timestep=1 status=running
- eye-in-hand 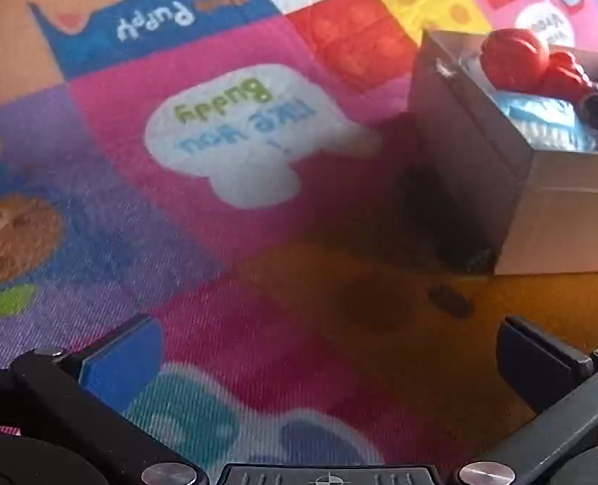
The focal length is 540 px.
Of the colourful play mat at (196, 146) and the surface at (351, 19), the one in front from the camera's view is the colourful play mat at (196, 146).
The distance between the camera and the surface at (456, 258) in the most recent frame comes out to 259 millimeters.
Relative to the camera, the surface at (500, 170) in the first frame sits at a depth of 236 millimeters.
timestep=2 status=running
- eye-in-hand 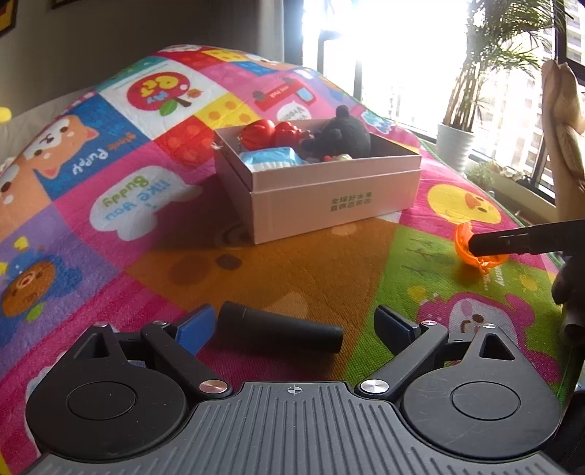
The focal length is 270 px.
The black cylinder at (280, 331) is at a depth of 151 millimeters.
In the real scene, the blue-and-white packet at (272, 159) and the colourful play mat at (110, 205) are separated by 225 millimeters, point to point.
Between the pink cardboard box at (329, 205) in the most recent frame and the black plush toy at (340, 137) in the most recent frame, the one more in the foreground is the pink cardboard box.
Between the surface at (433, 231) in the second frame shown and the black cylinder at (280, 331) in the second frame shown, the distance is 206 millimeters.
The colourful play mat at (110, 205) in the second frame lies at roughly 301 millimeters from the camera.
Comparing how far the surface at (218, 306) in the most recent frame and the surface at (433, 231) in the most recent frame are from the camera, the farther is the surface at (433, 231) in the most recent frame.
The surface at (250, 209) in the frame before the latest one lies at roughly 284 millimeters from the camera.
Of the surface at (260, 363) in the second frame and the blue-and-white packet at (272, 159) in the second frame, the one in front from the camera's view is the surface at (260, 363) in the second frame.
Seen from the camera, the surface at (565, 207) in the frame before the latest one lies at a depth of 224 millimeters.
